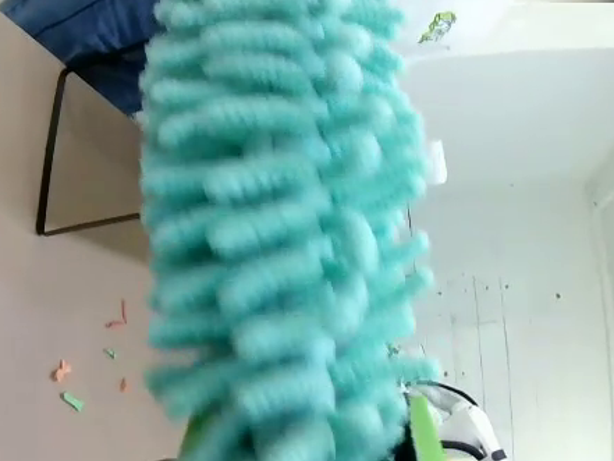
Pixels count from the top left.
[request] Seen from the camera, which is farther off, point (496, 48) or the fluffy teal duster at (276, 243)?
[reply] point (496, 48)
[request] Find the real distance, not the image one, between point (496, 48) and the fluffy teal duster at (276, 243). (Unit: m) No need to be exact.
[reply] 2.58
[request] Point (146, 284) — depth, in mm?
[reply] 675
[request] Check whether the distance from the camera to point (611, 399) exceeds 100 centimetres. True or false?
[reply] True
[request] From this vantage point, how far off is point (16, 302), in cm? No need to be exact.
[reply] 43
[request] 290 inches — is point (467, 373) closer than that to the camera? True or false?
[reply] True
